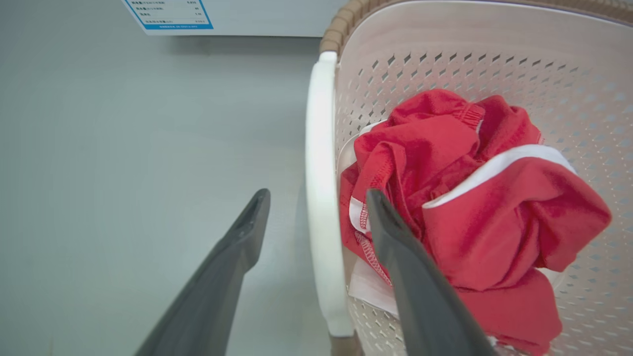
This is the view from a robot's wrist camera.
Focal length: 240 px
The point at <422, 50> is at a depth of 7.1 inches.
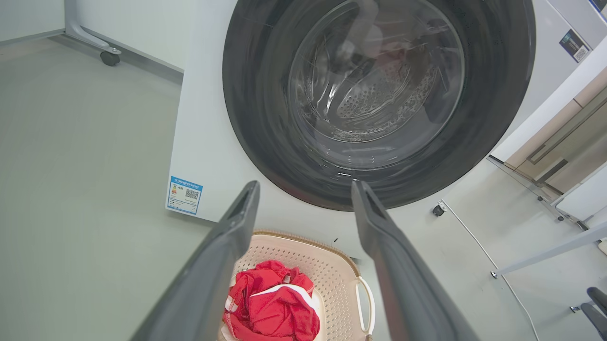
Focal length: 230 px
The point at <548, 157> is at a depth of 113.0 inches.
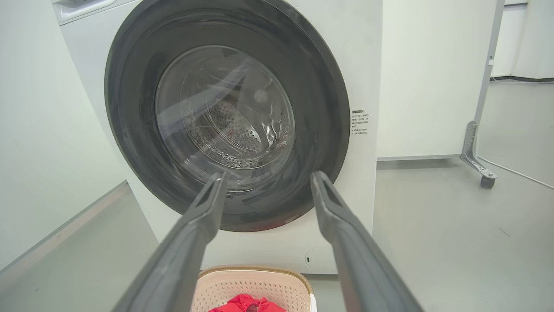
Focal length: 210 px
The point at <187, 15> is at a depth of 13.0 inches.
